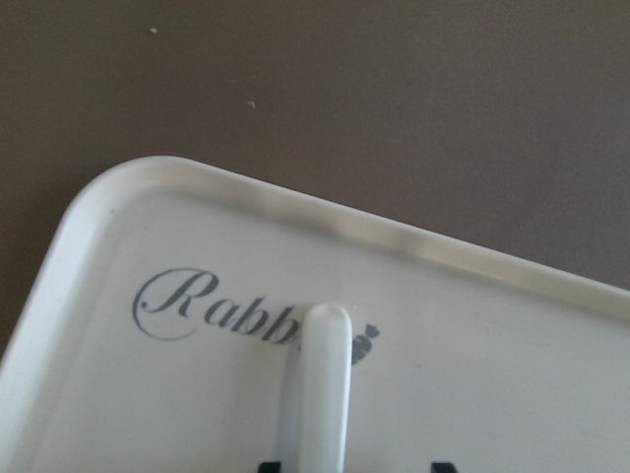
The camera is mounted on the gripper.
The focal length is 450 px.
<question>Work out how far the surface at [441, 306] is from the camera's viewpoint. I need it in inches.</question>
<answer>6.7</answer>
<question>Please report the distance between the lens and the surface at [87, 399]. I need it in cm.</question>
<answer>15.6</answer>
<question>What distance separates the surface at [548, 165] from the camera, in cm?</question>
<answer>18.9</answer>
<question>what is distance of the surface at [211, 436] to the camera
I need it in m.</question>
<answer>0.157</answer>
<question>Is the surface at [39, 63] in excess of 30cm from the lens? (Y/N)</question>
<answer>N</answer>
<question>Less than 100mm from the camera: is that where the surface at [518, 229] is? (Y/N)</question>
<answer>N</answer>
